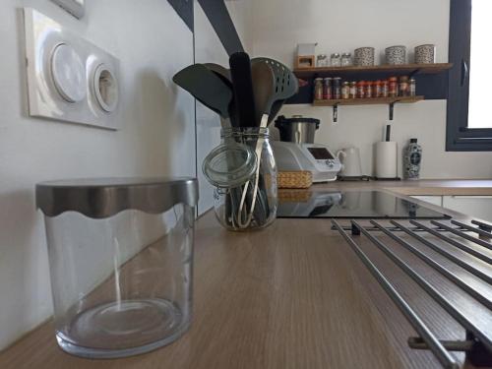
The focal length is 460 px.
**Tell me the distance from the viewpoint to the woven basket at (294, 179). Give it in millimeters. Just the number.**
1638

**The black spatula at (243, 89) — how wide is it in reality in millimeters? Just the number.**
32

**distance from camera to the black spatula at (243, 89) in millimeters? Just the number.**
792

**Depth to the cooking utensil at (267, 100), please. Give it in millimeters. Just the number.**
853

